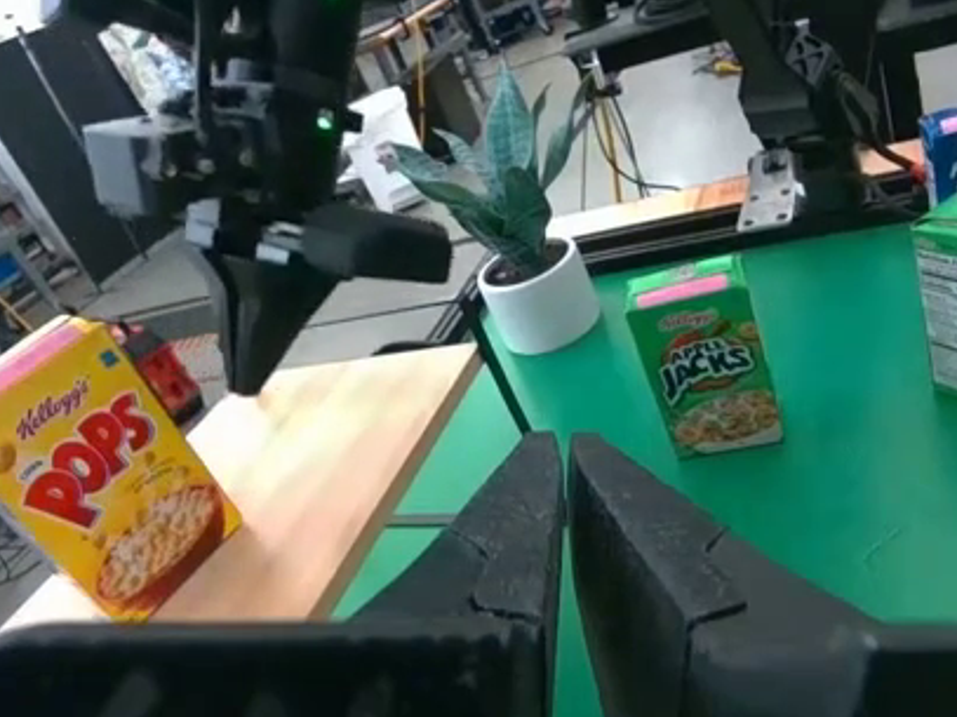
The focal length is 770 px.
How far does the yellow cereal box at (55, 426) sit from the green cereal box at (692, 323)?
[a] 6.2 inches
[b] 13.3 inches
b
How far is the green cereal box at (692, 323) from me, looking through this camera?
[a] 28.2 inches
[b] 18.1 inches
b
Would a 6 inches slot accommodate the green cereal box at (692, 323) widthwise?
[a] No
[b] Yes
b
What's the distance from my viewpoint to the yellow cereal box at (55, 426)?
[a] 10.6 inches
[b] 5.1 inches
a
